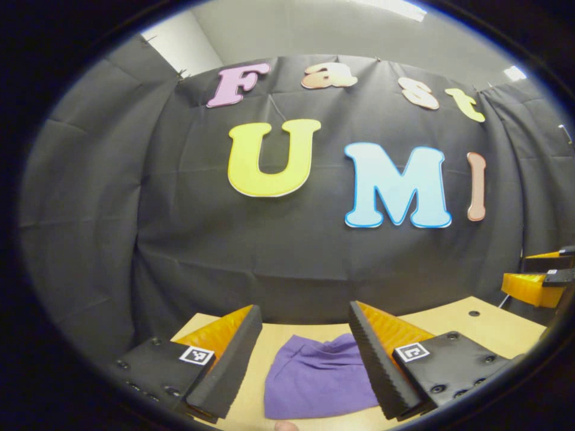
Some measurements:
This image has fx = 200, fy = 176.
1. Quick one: depth of pixel column 357, row 142? I need it in inches. Just the number.
24.1
2. Estimate the camera's range to pixel column 166, row 143. I need it in inches. Just the number.
31.5
3. How far does the camera sit from pixel column 366, row 330? I need it in inches. Just the number.
3.3
4. How much distance separates the camera from pixel column 250, row 126? I need it in inches. Just the number.
28.5
5. how far away is pixel column 314, row 102 from the camera in this shot
I need it in inches. Just the number.
27.2
